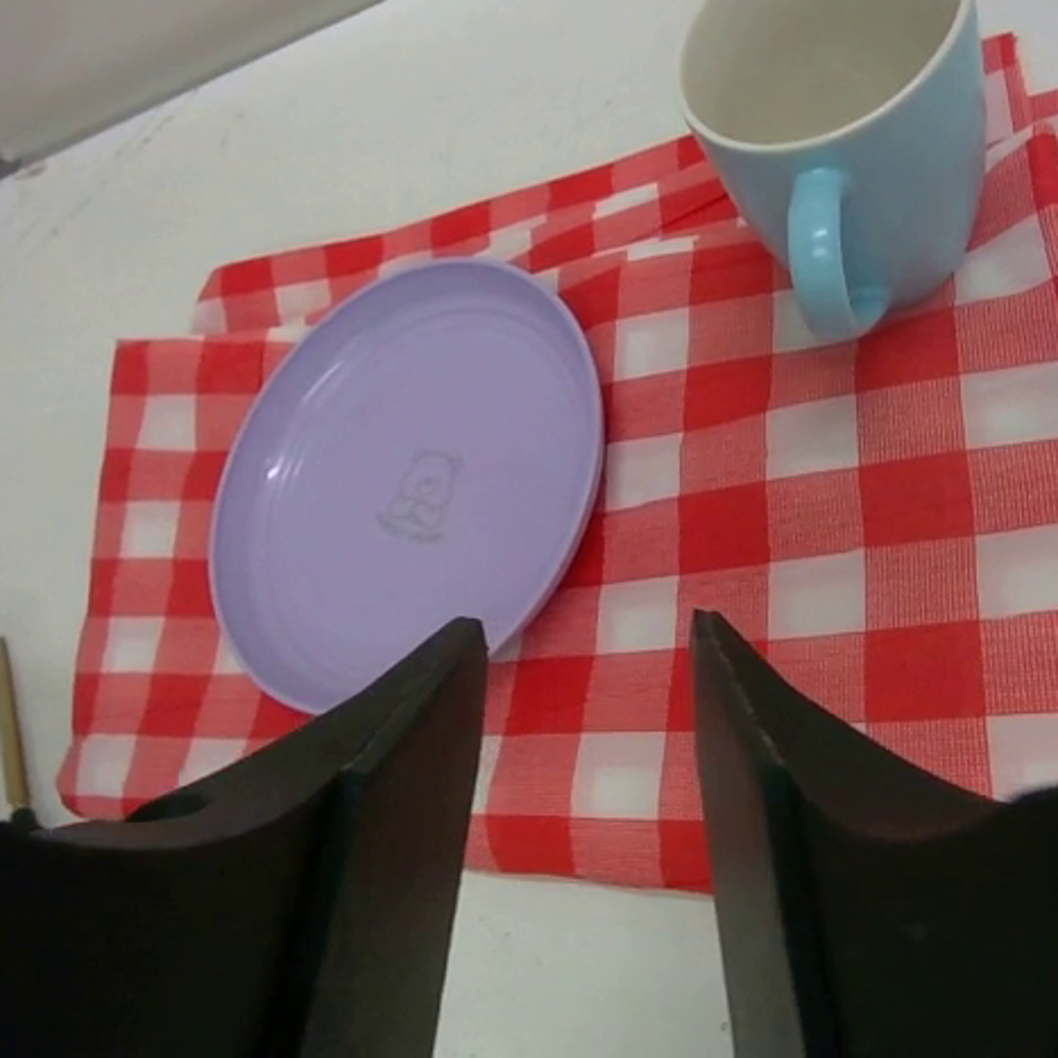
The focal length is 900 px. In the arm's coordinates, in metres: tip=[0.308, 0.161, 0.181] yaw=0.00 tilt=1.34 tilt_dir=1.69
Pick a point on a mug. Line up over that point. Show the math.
Mug: at (828, 82)
Where the gripper would land: (828, 767)
Offset right in the image: about 0.039 m
Offset up in the image: about 0.195 m
Image right, in the arm's axes = (cos(yaw), sin(yaw)) = (cos(0.00), sin(0.00)) = (1.000, 0.000)
Image up, in the arm's axes = (-sin(yaw), cos(yaw)) = (0.000, 1.000)
Move = offset right * image right + offset up * image up = 0.039 * (1.000, 0.000) + 0.195 * (0.000, 1.000) = (0.039, 0.195) m
New position = tip + move = (0.308, 0.161) + (0.039, 0.195) = (0.347, 0.356) m
Length of the move = sqrt(0.039^2 + 0.195^2) = 0.199 m
Lined up before the move (within 0.02 m)? 0.199 >= 0.02, so no
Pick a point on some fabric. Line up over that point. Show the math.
Fabric: at (934, 519)
Where the gripper would land: (828, 767)
Offset right in the image: about 0.041 m
Offset up in the image: about 0.070 m
Image right, in the arm's axes = (cos(yaw), sin(yaw)) = (cos(0.00), sin(0.00)) = (1.000, 0.000)
Image up, in the arm's axes = (-sin(yaw), cos(yaw)) = (0.000, 1.000)
Move = offset right * image right + offset up * image up = 0.041 * (1.000, 0.000) + 0.070 * (0.000, 1.000) = (0.041, 0.070) m
New position = tip + move = (0.308, 0.161) + (0.041, 0.070) = (0.349, 0.231) m
Length of the move = sqrt(0.041^2 + 0.070^2) = 0.081 m
Lined up before the move (within 0.02 m)? 0.081 >= 0.02, so no
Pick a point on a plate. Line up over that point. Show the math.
Plate: at (411, 481)
Where the gripper would land: (828, 767)
Offset right in the image: about -0.166 m
Offset up in the image: about 0.132 m
Image right, in the arm's axes = (cos(yaw), sin(yaw)) = (cos(0.00), sin(0.00)) = (1.000, 0.000)
Image up, in the arm's axes = (-sin(yaw), cos(yaw)) = (0.000, 1.000)
Move = offset right * image right + offset up * image up = -0.166 * (1.000, 0.000) + 0.132 * (0.000, 1.000) = (-0.166, 0.132) m
New position = tip + move = (0.308, 0.161) + (-0.166, 0.132) = (0.142, 0.293) m
Length of the move = sqrt((-0.166)^2 + 0.132^2) = 0.212 m
Lined up before the move (within 0.02 m)? 0.212 >= 0.02, so no
